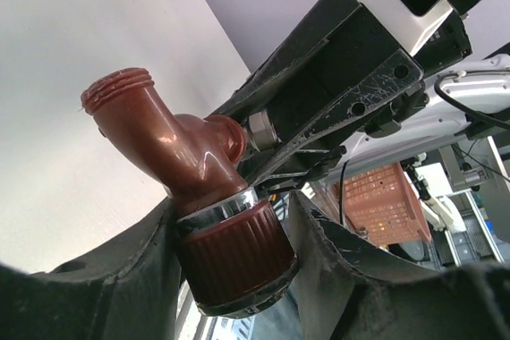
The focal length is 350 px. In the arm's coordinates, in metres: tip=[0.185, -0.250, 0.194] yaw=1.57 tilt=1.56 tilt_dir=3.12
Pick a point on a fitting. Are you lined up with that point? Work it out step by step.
Fitting: at (236, 256)
Where the gripper would land if it went straight down: (15, 286)
Error right in the picture ≈ -0.022 m (as if seen from straight overhead; perspective puts the point's pixel right of the landing spot)
Error up in the picture ≈ -0.036 m (as if seen from straight overhead; perspective puts the point's pixel above the landing spot)
Picture right, in the arm's axes = (cos(yaw), sin(yaw)) = (cos(1.57), sin(1.57)) = (0.001, 1.000)
Picture up, in the arm's axes = (-sin(yaw), cos(yaw)) = (-1.000, 0.001)
Move = error right × picture right + error up × picture up = -0.022 × (0.001, 1.000) + (-0.036) × (-1.000, 0.001) = (0.036, -0.022) m
Goal = tip + move = (0.185, -0.250) + (0.036, -0.022) = (0.221, -0.272) m
Length of the move = √(0.036² + (-0.022)²) = 0.042 m
Lined up (within 0.02 m)? 0.042 ≥ 0.02, so no
